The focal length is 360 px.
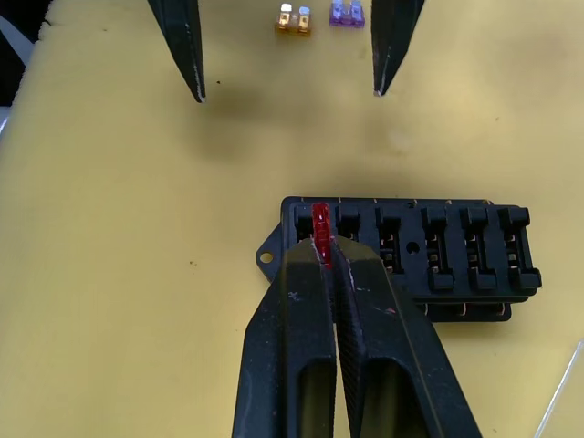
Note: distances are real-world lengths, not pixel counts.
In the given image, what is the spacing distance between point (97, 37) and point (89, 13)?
1.9cm

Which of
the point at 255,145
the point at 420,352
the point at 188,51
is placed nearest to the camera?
the point at 420,352

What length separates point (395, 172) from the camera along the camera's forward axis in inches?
6.80

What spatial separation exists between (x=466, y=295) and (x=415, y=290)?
0.062 feet

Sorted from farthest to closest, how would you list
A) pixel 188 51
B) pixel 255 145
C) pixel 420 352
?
pixel 255 145, pixel 188 51, pixel 420 352

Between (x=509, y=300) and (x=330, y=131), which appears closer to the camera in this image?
(x=509, y=300)

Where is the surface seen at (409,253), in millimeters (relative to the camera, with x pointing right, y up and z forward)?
(43, -14, 131)

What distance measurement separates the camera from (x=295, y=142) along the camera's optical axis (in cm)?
17.2

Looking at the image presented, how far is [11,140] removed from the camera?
6.55 inches

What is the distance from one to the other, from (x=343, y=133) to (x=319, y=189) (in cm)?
3.3

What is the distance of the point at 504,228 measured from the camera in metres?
0.134

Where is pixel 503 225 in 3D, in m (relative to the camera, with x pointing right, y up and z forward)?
(0.081, -0.004, 0.135)

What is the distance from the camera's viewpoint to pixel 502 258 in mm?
131

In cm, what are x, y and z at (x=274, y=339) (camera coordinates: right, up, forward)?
(-0.3, -2.2, 6.2)

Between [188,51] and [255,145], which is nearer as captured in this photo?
[188,51]

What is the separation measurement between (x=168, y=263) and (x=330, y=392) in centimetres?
11.0

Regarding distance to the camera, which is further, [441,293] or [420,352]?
[441,293]

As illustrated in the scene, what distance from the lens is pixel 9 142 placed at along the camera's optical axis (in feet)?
0.545

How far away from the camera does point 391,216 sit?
13.1 cm

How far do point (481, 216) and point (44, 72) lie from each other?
0.217 metres

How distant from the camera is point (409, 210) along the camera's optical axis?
0.442 ft

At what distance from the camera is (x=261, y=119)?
0.173m

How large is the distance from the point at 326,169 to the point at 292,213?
44 millimetres
